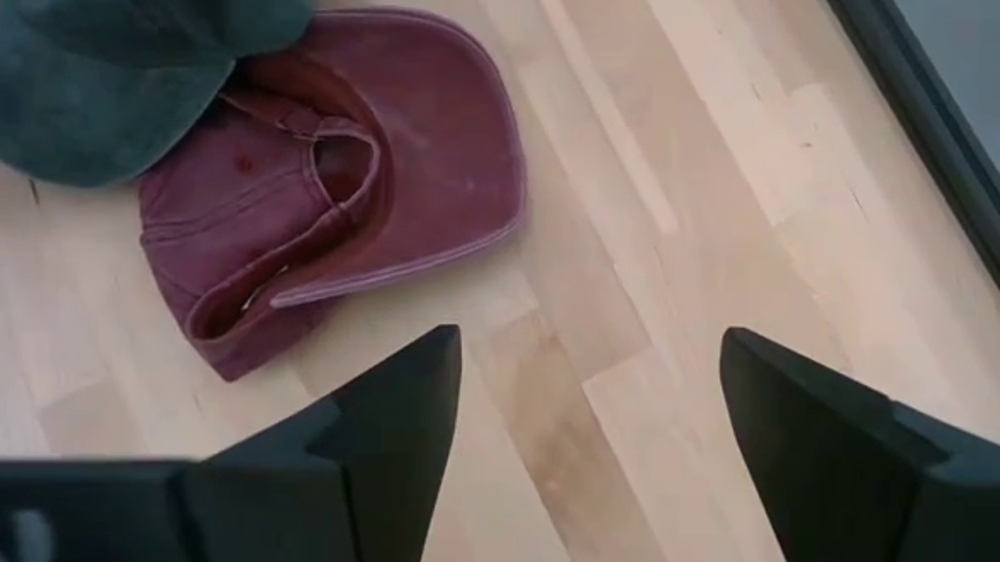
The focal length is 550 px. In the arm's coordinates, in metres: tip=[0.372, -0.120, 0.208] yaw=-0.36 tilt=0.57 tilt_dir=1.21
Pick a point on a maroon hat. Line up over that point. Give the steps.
Maroon hat: at (342, 177)
Where the gripper would land: (558, 382)
Offset right in the image ~ -0.123 m
Offset up in the image ~ 0.114 m
Image right, in the arm's axes = (cos(yaw), sin(yaw)) = (cos(-0.36), sin(-0.36)) = (0.936, -0.352)
Image up, in the arm's axes = (-sin(yaw), cos(yaw)) = (0.352, 0.936)
Move = offset right * image right + offset up * image up = -0.123 * (0.936, -0.352) + 0.114 * (0.352, 0.936) = (-0.075, 0.150) m
Goal = tip + move = (0.372, -0.120) + (-0.075, 0.150) = (0.297, 0.030) m
Distance to move = sqrt((-0.075)**2 + 0.150**2) = 0.168 m
Lined up before the move (within 0.02 m)? 0.168 >= 0.02, so no
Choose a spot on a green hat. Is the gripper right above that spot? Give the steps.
Green hat: at (126, 34)
Where the gripper would land: (558, 382)
Offset right in the image ~ -0.208 m
Offset up in the image ~ 0.161 m
Image right, in the arm's axes = (cos(yaw), sin(yaw)) = (cos(-0.36), sin(-0.36)) = (0.936, -0.352)
Image up, in the arm's axes = (-sin(yaw), cos(yaw)) = (0.352, 0.936)
Move = offset right * image right + offset up * image up = -0.208 * (0.936, -0.352) + 0.161 * (0.352, 0.936) = (-0.138, 0.224) m
Goal = tip + move = (0.372, -0.120) + (-0.138, 0.224) = (0.234, 0.104) m
Distance to move = sqrt((-0.138)**2 + 0.224**2) = 0.263 m
Lined up (within 0.02 m)? 0.263 >= 0.02, so no
